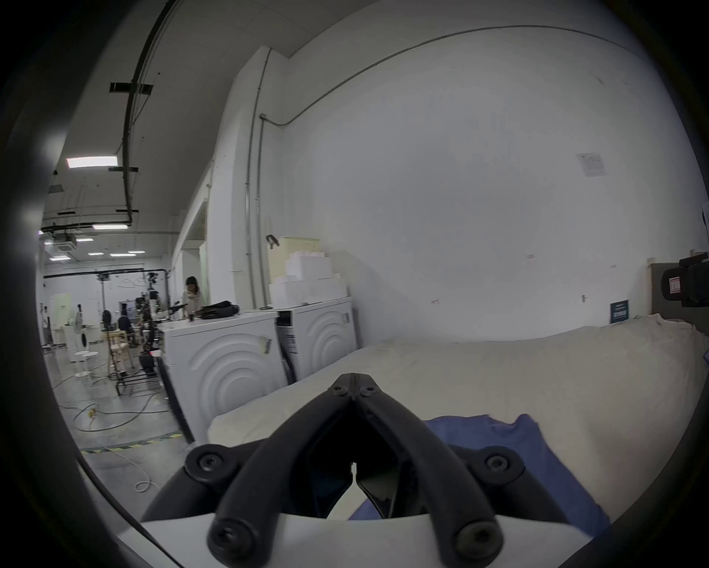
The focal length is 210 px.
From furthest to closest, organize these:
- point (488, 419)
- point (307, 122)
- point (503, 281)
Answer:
1. point (307, 122)
2. point (503, 281)
3. point (488, 419)

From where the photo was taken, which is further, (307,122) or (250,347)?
(307,122)

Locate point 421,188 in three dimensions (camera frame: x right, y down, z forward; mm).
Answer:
(457, -659, 1290)

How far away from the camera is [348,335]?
57.44 inches

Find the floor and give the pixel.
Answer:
[116,414]

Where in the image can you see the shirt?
(537, 453)

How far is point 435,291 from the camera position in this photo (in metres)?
1.295

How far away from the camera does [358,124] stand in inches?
60.68

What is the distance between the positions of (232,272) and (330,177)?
1.234 m

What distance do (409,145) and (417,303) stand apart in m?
1.163

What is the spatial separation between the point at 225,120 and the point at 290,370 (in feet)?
11.271

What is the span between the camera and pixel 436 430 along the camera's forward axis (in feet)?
1.421

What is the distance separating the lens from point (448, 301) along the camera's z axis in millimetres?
1250

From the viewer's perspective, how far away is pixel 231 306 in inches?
41.93

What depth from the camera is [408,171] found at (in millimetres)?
1333

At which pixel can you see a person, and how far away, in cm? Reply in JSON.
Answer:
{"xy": [191, 292], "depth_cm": 291.3}

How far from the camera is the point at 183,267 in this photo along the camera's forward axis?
3.619 m

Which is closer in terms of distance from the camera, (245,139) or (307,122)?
(245,139)

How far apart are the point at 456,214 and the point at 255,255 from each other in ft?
5.710

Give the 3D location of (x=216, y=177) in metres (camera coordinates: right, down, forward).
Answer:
(-1.700, -1.322, 1.991)
